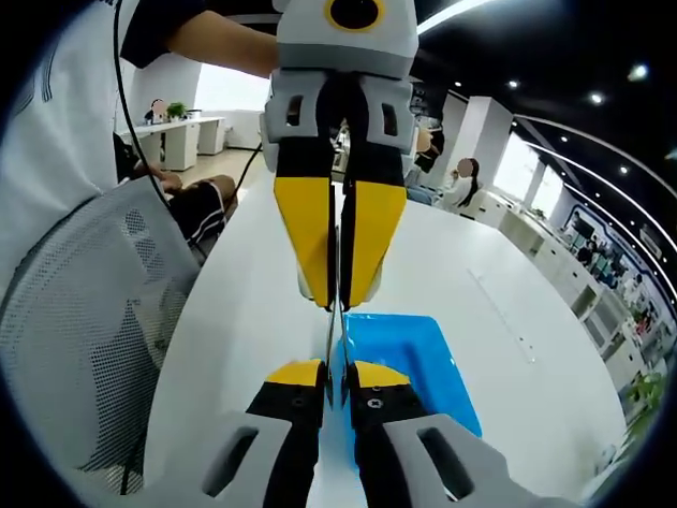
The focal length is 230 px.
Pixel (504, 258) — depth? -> roughly 27.1 in
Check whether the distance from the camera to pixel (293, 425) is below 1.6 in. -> no
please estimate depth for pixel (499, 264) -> roughly 24.3 in
